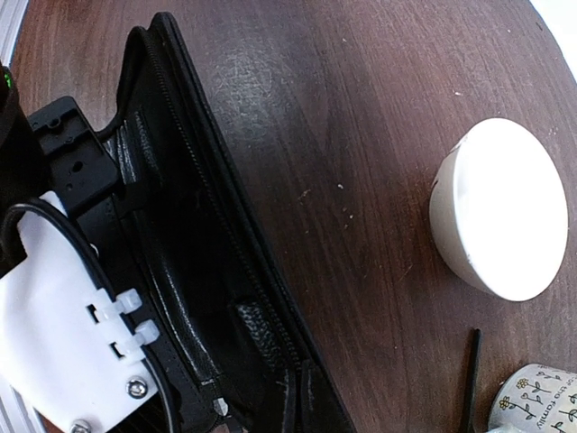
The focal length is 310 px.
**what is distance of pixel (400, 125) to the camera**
8.7in

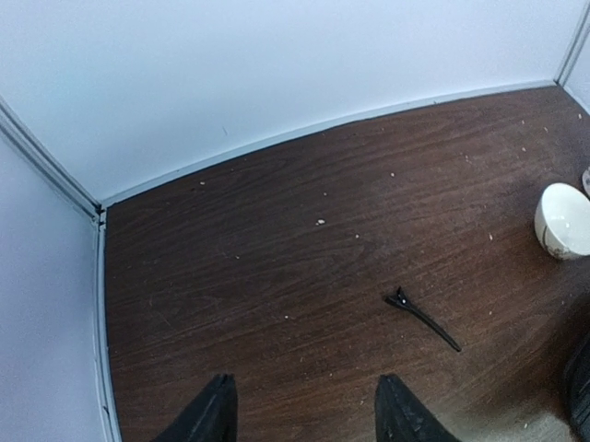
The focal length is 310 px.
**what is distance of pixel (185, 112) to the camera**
17.6in

